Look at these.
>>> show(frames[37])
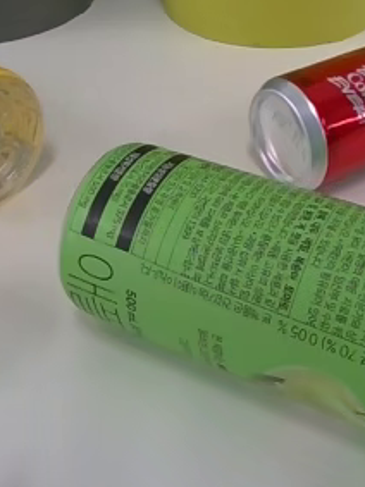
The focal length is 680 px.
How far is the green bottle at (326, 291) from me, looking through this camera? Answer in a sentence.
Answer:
The depth of the green bottle at (326, 291) is 7.2 inches.
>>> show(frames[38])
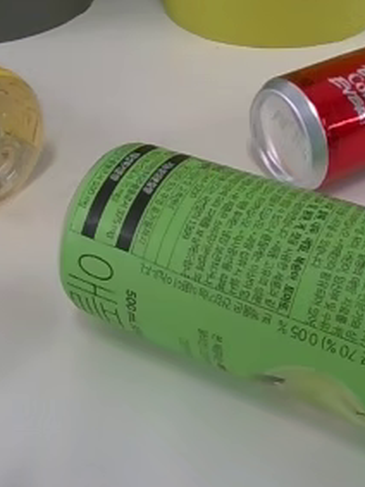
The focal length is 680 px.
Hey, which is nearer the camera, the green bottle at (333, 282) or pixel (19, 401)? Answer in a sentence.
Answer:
Of the green bottle at (333, 282) and pixel (19, 401), the lower depth value goes to the green bottle at (333, 282).
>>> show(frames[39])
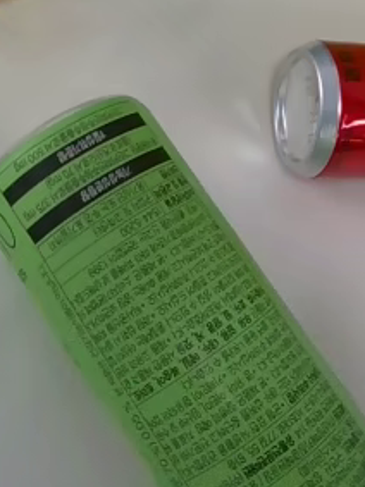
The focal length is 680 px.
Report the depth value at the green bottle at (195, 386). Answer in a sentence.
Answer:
Looking through the camera, the green bottle at (195, 386) is about 7.2 inches away.
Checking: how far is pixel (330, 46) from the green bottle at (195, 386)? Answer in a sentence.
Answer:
The segment joining pixel (330, 46) and the green bottle at (195, 386) has a length of 5.2 inches.
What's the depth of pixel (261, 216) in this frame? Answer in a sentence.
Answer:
The camera is separated from pixel (261, 216) by 10.5 inches.
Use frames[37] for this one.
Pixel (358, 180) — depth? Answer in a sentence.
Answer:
Measured from the camera, pixel (358, 180) is 12.3 inches away.
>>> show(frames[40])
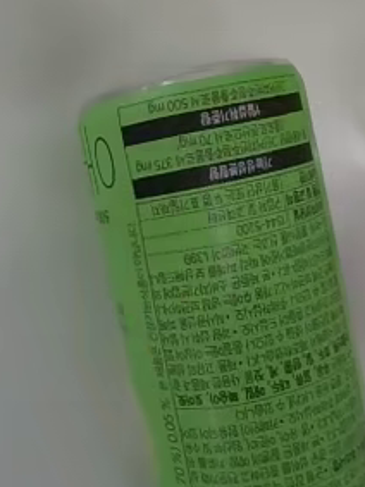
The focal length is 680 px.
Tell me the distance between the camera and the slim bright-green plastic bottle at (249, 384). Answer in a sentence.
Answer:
In camera coordinates, the slim bright-green plastic bottle at (249, 384) has a depth of 6.4 inches.
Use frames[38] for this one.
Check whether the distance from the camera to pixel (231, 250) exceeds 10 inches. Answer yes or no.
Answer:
No
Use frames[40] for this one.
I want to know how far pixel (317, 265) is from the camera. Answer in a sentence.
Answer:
The scene depth at pixel (317, 265) is 6.6 inches.
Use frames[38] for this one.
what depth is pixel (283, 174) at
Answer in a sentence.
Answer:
Pixel (283, 174) lies at roughly 11.9 inches from the camera.
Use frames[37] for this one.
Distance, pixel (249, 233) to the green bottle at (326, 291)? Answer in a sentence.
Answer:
The Euclidean distance from pixel (249, 233) to the green bottle at (326, 291) measures 1.1 inches.
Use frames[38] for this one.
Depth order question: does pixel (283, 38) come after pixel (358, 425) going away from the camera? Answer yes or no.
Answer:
Yes
